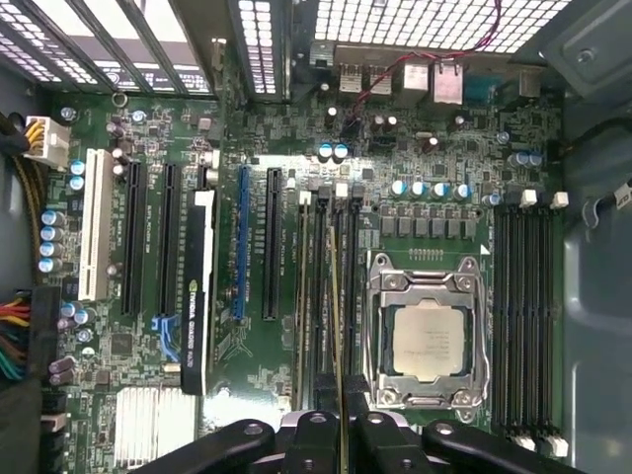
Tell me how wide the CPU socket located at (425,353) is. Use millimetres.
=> 76 mm
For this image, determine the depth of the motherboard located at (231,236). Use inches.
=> 7.7 in
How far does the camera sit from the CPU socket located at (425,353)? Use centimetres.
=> 23.4 cm
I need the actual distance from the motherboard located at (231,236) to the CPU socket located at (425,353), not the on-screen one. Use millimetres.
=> 134 mm
